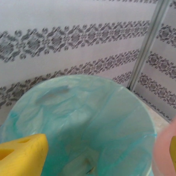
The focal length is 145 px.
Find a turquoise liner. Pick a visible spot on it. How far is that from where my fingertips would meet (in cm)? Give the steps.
Where the fingertips would meet: at (109, 141), depth ≈ 9.4 cm
Turquoise liner: at (85, 109), depth ≈ 41.2 cm
Forward = object depth - fingertip depth = 41.2 - 9.4 = 31.8 cm
Right of the fingertips ≈ -6.5 cm
Down from the fingertips ≈ 2.4 cm
Distance = √(forward² + right² + down²) = √(31.8² + (-6.5)² + 2.4²) = 32.5 cm
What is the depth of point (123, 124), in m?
0.351
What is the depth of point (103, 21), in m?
0.455
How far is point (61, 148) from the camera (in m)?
0.425
